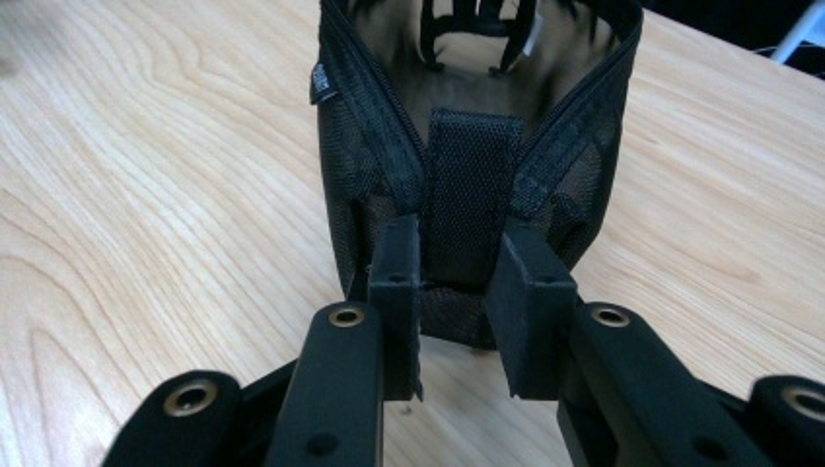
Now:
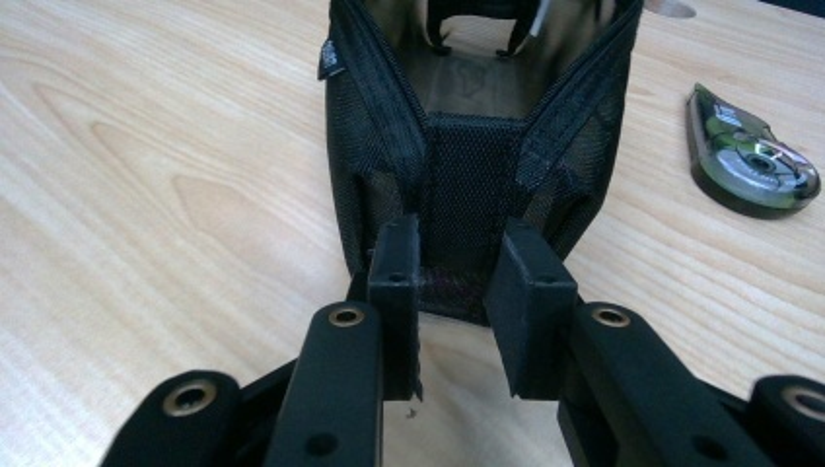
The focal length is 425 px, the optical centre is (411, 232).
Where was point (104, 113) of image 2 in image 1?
[115, 419]
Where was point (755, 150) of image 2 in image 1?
out of view
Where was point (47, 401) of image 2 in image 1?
out of view
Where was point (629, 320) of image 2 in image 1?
on the gripper
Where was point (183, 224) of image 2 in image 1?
out of view
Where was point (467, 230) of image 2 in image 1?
moved
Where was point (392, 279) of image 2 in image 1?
on the gripper
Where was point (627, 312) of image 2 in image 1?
on the gripper
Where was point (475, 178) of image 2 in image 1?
moved
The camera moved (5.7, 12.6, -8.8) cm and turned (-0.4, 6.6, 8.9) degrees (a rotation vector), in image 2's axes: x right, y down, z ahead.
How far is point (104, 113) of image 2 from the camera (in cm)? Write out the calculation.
Same point in image 1: (115, 419)
Lens distortion: small
With the camera's turn undone = (115, 419) rotated by (0.4, -6.6, -8.9) degrees = (74, 483)
Disparity in y = 483 - 113 = 370 px
Pixels from centre = 483 - 232 = 251 px
Depth = (focal length * move down - pixels from centre * move ahead) / disparity = (425 * 12.6 - 251 * (-8.8)) / 370 = (5355 - (-2208.8)) / 370 = 7563.8 / 370 = 20.4 cm
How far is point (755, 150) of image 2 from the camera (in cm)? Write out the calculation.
Same point in image 1: out of view, so can't triangulate
Depth by eye ~ 20.1 cm
